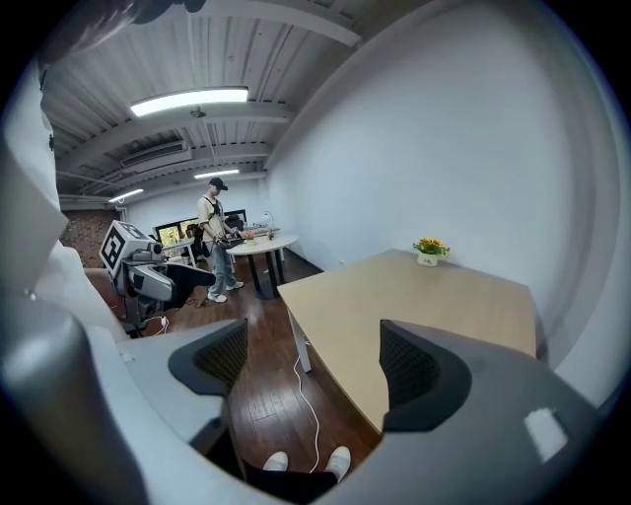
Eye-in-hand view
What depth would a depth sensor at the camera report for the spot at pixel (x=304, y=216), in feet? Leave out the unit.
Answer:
9.2
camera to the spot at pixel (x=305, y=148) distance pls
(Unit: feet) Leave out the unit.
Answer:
7.4
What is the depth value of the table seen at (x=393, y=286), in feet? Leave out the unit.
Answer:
2.3
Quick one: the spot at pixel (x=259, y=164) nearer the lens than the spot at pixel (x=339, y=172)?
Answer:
no
